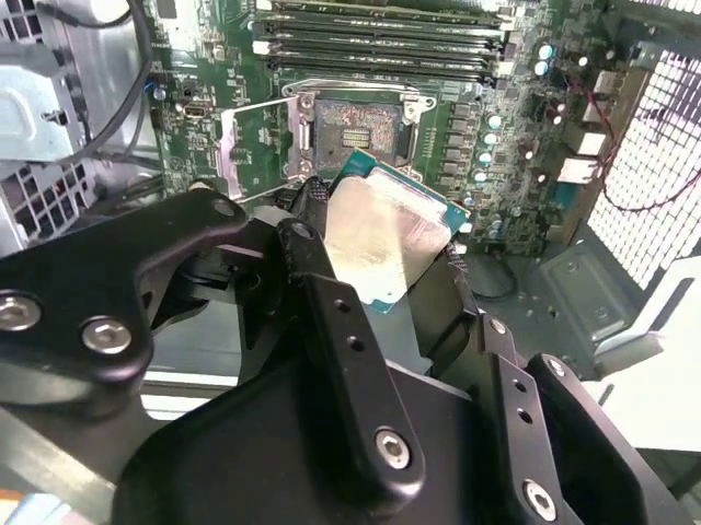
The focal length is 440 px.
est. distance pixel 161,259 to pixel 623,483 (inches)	3.8
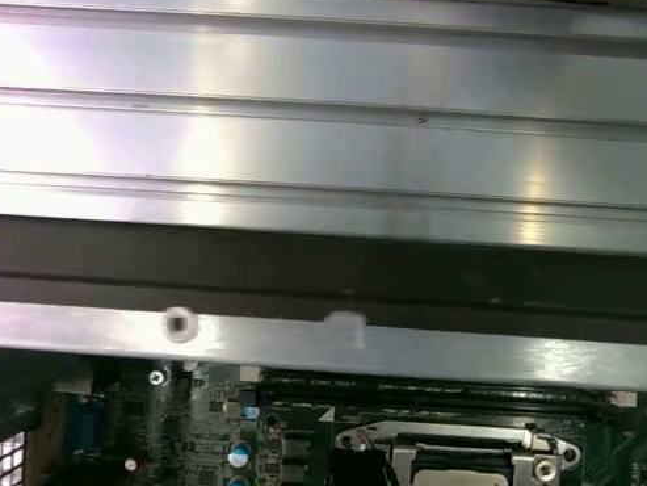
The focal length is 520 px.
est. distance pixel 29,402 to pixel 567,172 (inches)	9.6
